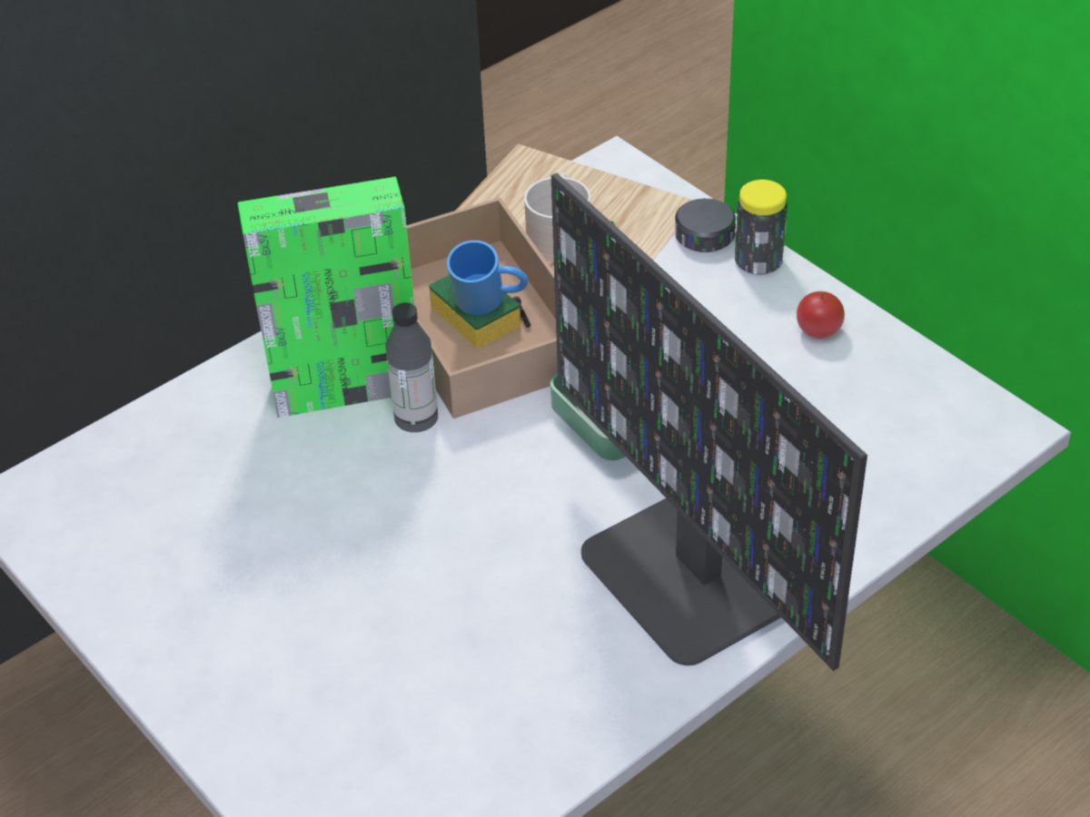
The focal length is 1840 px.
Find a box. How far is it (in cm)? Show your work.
Pixel: (328, 290)
Endpoints: (257, 310), (412, 282)
Apparent span = sqrt((412 - 257)^2 + (310 - 282)^2) = 158 px
Real span: about 19.0 cm
Depth = focal length * real span / apparent span = 1840 * 19.0 / 158 = 221.3 cm
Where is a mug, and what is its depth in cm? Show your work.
Pixel: (480, 278)
Endpoints: (460, 244), (500, 303)
Apparent span = sqrt((500 - 460)^2 + (303 - 244)^2) = 71 px
Real span: about 9.2 cm
Depth = focal length * real span / apparent span = 1840 * 9.2 / 71 = 238.4 cm
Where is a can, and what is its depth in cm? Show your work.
Pixel: (705, 225)
Endpoints: (675, 225), (735, 225)
Apparent span = 735 - 675 = 60 px
Real span: about 8.3 cm
Depth = focal length * real span / apparent span = 1840 * 8.3 / 60 = 254.5 cm
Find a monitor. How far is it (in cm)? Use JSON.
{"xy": [701, 455], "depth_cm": 196.7}
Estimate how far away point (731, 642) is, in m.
2.068
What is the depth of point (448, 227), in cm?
253.0
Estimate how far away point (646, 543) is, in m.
2.173
